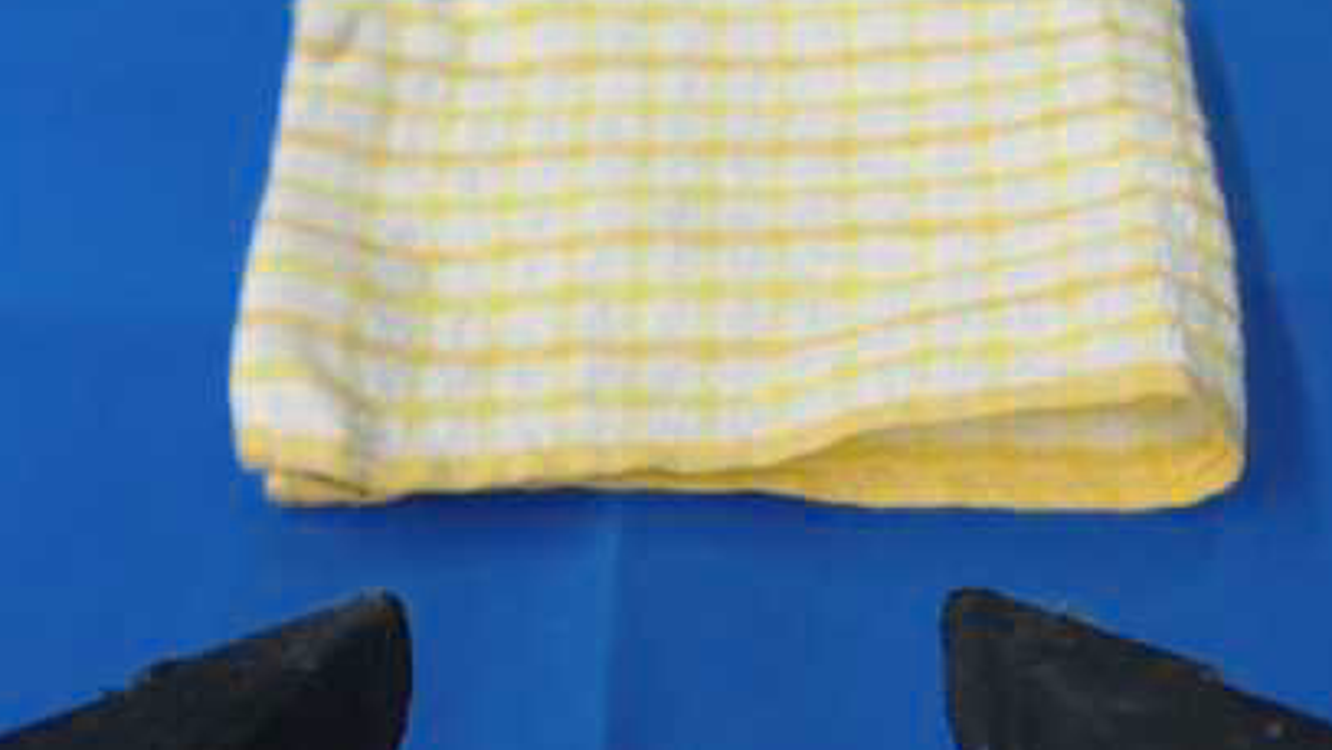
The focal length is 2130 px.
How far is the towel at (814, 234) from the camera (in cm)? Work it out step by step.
Real span: about 18.0 cm
Edge pixels: (253, 234), (1228, 234)
Span in pixels = 1228 - 253 = 975 px
Depth = focal length * real span / span in pixels = 2130 * 18.0 / 975 = 39.3 cm
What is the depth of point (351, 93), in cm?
42.6
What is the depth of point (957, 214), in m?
0.401
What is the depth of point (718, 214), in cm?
40.7
